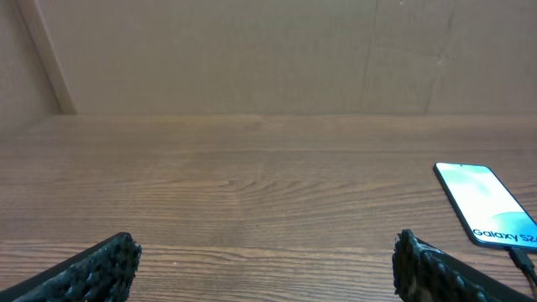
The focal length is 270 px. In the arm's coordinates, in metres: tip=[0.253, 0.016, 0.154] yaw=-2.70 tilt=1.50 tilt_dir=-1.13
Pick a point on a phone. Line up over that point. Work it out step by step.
Phone: at (498, 223)
Going straight down, the gripper lands: below the picture
Gap right in the picture ~ 0.265 m
Gap up in the picture ~ 0.163 m
Picture right, in the arm's axes = (cos(yaw), sin(yaw)) = (cos(-2.70), sin(-2.70)) = (-0.904, -0.427)
Picture up, in the arm's axes = (-sin(yaw), cos(yaw)) = (0.427, -0.904)
Move = gap right * picture right + gap up * picture up = 0.265 * (-0.904, -0.427) + 0.163 * (0.427, -0.904) = (-0.170, -0.261) m
Target = tip + move = (0.253, 0.016) + (-0.170, -0.261) = (0.083, -0.245) m
Distance to move = sqrt((-0.170)**2 + (-0.261)**2) = 0.311 m
Lined up to begin with (within 0.02 m)? 0.311 >= 0.02, so no
